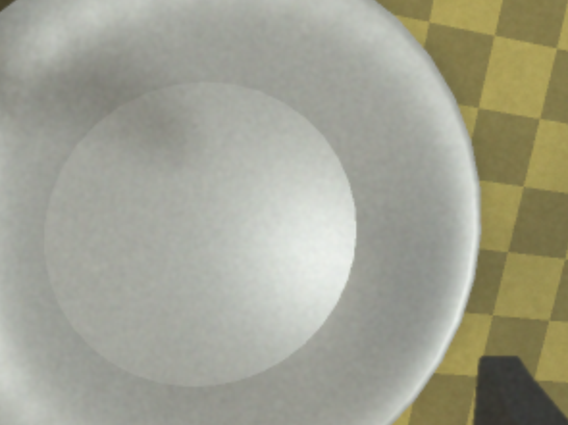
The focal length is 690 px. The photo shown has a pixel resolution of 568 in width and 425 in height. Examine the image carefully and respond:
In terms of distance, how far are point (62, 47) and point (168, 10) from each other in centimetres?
3.1

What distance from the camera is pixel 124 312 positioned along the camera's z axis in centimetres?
21.7

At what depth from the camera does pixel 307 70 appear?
0.21 meters

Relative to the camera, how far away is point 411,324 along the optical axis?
0.23 metres

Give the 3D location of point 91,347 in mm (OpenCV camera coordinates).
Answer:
(-61, 43, 217)

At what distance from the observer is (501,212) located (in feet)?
0.81

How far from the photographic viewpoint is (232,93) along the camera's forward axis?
211 mm

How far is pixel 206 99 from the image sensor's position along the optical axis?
0.21 m

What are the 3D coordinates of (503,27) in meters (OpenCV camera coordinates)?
(0.073, -0.062, 0.234)

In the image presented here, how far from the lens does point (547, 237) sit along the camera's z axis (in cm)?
25.5

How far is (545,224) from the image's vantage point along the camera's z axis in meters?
0.25

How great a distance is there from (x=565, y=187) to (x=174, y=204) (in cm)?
14.1
